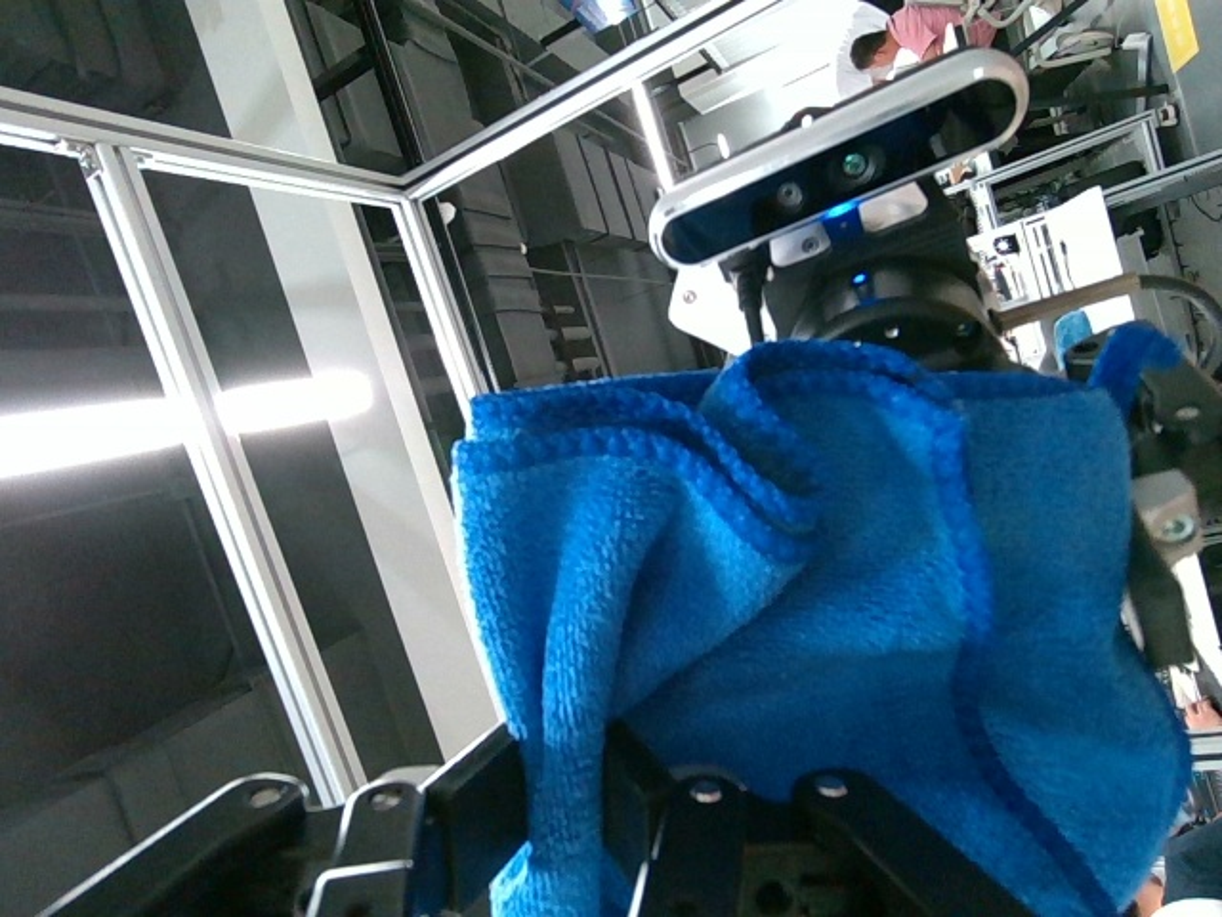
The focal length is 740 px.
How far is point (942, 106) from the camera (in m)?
0.187
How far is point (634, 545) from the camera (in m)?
0.113
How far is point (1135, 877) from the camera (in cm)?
12.3
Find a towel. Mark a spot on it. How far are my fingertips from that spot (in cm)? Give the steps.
Where the fingertips would meet: at (567, 730), depth ≈ 16.4 cm
Towel: at (812, 554), depth ≈ 12.2 cm
Ahead = object depth - fingertip depth = 12.2 - 16.4 = -4.2 cm
Right of the fingertips ≈ 4.3 cm
Down from the fingertips ≈ -4.4 cm
Straight-line distance = √(ahead² + right² + down²) = √((-4.2)² + 4.3² + (-4.4)²) = 7.4 cm
